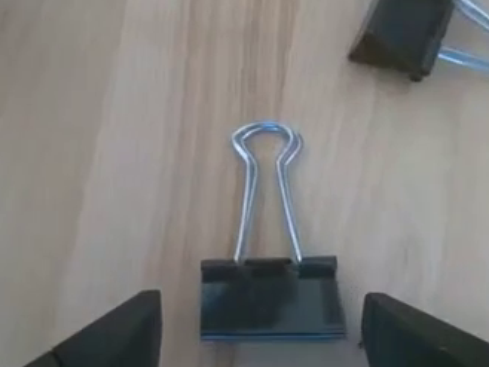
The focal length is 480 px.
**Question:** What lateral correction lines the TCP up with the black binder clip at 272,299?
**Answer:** Right by 1 mm.

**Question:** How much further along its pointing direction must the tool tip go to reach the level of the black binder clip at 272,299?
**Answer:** 5 mm.

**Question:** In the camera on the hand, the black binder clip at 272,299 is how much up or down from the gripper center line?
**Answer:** Up by 3 mm.

